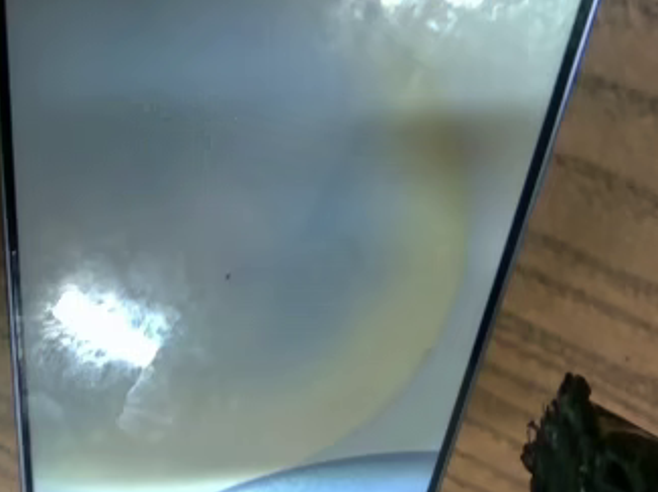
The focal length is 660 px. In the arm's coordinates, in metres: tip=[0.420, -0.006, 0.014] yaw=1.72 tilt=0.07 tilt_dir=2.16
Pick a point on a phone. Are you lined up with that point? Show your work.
Phone: pixel (292, 1)
Going straight down, the gripper lands at: (227, 355)
Offset right in the picture ≈ 0.008 m
Offset up in the picture ≈ 0.058 m
Picture right, in the arm's axes = (cos(yaw), sin(yaw)) = (cos(1.72), sin(1.72)) = (-0.149, 0.989)
Picture up, in the arm's axes = (-sin(yaw), cos(yaw)) = (-0.989, -0.149)
Move = offset right × picture right + offset up × picture up = 0.008 × (-0.149, 0.989) + 0.058 × (-0.989, -0.149) = (-0.059, -0.001) m
Target = tip + move = (0.420, -0.006) + (-0.059, -0.001) = (0.361, -0.007) m
Length of the move = √((-0.059)² + (-0.001)²) = 0.059 m
Lined up (within 0.02 m)? 0.059 ≥ 0.02, so no
